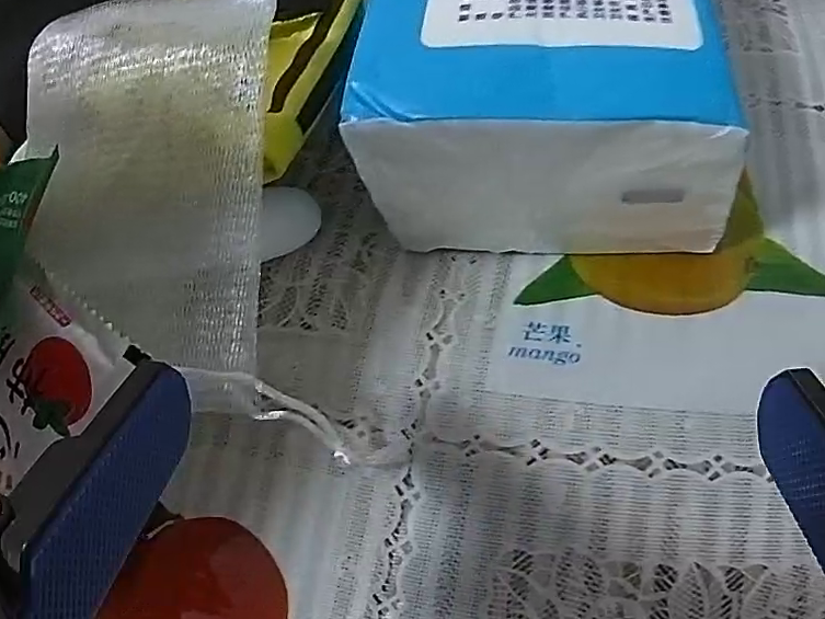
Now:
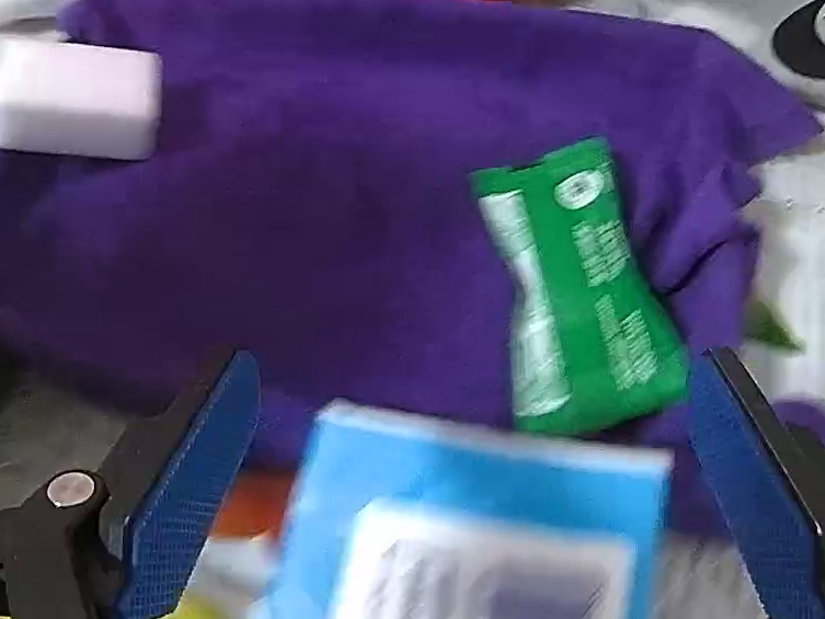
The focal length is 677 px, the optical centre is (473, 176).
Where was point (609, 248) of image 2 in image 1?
out of view
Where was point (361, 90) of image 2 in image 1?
out of view
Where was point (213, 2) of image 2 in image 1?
out of view
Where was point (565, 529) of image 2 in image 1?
out of view
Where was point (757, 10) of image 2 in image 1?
out of view
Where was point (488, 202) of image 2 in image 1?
out of view
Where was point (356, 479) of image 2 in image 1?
out of view
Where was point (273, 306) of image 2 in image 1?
out of view
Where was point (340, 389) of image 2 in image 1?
out of view
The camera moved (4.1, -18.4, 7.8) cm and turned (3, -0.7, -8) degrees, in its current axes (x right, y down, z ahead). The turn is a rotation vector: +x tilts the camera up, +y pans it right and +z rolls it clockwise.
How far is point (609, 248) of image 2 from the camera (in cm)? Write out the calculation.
Match in image 1: out of view, so can't triangulate
Depth by eye: about 23.9 cm
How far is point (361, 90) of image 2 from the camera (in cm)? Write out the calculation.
Match in image 1: out of view, so can't triangulate
Depth by eye: about 32.1 cm
